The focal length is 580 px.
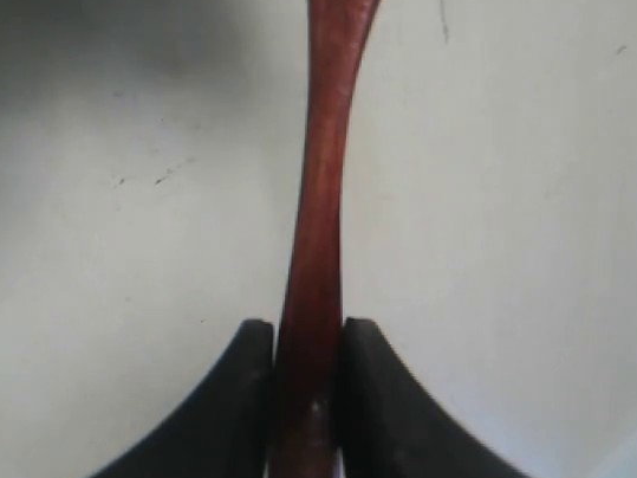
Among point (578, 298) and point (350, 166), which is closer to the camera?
point (350, 166)

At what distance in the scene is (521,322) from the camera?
0.403 metres

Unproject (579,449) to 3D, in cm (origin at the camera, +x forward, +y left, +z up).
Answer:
(54.8, -23.8, -19.0)

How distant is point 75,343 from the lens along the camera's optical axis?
23.2 centimetres

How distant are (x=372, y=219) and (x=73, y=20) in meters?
0.160

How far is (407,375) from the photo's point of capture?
0.095 meters

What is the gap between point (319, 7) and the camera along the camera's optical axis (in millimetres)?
101

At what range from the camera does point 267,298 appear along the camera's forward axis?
0.274 meters

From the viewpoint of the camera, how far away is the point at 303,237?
0.106 metres

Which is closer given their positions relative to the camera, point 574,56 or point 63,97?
point 63,97

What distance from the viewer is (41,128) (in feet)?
0.629

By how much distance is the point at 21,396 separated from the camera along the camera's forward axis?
0.230 m

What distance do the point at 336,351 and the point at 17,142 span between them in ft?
0.460

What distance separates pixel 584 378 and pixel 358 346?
0.452m

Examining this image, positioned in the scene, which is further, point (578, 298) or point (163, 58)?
point (578, 298)

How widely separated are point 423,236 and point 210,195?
0.419 ft

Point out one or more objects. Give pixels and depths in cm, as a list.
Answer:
- reddish-brown wooden spoon (323, 173): 10.5 cm

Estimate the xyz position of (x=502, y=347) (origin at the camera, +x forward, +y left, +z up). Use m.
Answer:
(0.404, -0.125, -0.073)
